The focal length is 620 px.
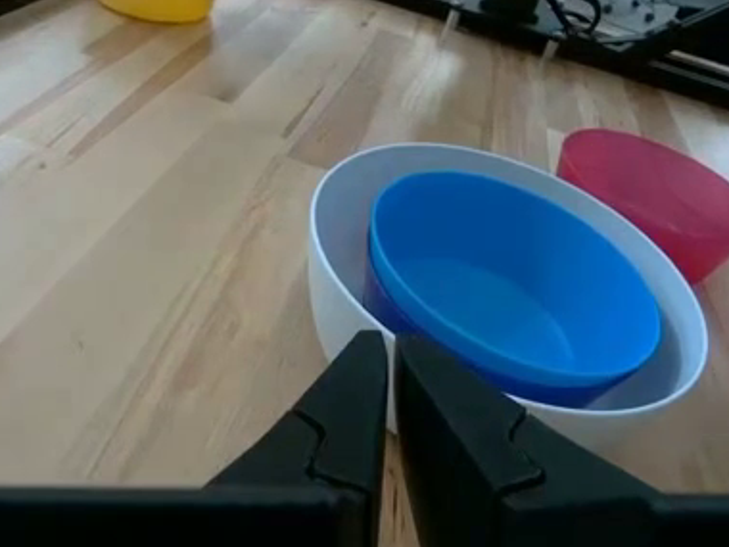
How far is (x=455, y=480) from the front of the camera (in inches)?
2.81

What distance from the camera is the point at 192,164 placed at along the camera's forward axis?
350 millimetres

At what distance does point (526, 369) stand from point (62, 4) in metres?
0.471

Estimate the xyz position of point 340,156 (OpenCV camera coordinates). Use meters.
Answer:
(-0.016, -0.075, 0.398)

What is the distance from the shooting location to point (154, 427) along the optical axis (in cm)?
21.9

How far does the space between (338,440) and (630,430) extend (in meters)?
0.169

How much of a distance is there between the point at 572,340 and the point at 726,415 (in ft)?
0.293

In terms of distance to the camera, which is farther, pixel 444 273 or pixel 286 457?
pixel 444 273

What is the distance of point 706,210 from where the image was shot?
40.1 cm

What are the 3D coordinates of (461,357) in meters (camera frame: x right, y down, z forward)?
(0.031, 0.027, 0.201)

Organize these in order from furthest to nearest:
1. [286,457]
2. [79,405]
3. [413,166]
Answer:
[413,166] → [79,405] → [286,457]

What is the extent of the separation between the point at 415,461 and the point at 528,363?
0.119 meters

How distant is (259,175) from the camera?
1.170ft

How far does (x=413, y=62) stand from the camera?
562mm

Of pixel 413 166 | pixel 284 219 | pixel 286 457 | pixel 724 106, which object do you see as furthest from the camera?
pixel 724 106

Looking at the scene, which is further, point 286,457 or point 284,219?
point 284,219

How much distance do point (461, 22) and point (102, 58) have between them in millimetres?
407

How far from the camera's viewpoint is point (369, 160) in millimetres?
283

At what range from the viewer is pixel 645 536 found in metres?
0.037

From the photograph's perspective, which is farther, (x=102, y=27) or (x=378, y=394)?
(x=102, y=27)

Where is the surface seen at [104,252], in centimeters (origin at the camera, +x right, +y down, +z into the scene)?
(-11.9, -1.0, 27.8)

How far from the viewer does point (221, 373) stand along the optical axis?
245 mm

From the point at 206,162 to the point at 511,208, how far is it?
6.80 inches
